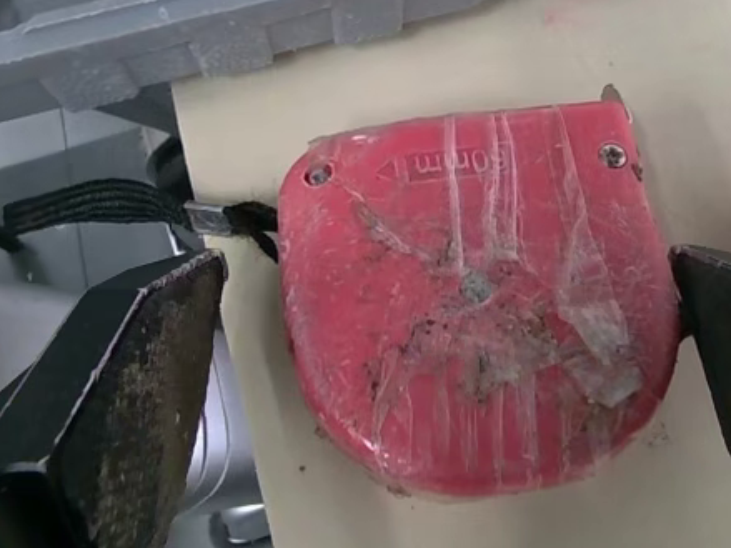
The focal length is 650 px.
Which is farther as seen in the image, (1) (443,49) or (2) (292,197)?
(1) (443,49)

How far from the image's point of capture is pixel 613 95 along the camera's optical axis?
114mm

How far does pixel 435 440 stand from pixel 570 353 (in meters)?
0.022

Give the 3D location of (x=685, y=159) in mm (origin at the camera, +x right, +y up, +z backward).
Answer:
(58, 21, -114)

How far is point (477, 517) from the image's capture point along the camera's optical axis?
9.8 centimetres

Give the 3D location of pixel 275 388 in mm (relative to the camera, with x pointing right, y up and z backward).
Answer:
(-15, -19, -108)

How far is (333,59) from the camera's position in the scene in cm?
12.3

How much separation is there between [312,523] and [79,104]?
8.1cm

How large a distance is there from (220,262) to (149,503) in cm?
3.8

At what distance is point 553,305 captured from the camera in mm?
91

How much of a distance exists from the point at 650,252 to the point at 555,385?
2.4 centimetres

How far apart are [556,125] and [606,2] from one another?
44 mm

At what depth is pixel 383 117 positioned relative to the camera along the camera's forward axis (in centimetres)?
11.8

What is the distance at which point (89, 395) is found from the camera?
0.062m

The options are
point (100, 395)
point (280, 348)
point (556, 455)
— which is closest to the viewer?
point (100, 395)

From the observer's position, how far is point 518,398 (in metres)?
0.087

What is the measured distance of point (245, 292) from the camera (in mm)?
114

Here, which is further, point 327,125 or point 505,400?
point 327,125

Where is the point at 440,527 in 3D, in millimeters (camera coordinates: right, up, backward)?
(11, -37, -98)

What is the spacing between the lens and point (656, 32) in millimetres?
123

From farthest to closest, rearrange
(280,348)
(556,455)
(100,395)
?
(280,348) → (556,455) → (100,395)

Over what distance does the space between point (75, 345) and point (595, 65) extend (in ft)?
0.335

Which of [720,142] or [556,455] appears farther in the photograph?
[720,142]
